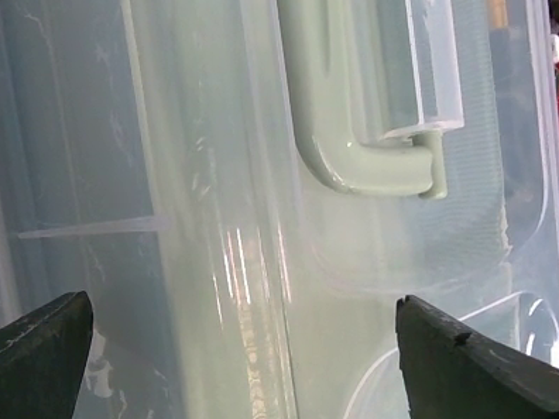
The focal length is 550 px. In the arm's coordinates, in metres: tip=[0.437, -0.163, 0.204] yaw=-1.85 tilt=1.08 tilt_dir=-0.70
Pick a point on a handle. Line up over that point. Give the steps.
Handle: pixel (333, 51)
Going straight down, the gripper lands at: (239, 307)
Offset right in the image ≈ 0.015 m
Offset up in the image ≈ 0.069 m
Image right, in the arm's axes = (cos(yaw), sin(yaw)) = (cos(-1.85), sin(-1.85)) = (-0.276, -0.961)
Image up, in the arm's axes = (-sin(yaw), cos(yaw)) = (0.961, -0.276)
Move = offset right × image right + offset up × image up = 0.015 × (-0.276, -0.961) + 0.069 × (0.961, -0.276) = (0.062, -0.033) m
Target = tip + move = (0.437, -0.163) + (0.062, -0.033) = (0.499, -0.196) m
Distance to move = √(0.062² + (-0.033)²) = 0.070 m
Lined up to begin with (within 0.02 m)? 0.070 ≥ 0.02, so no
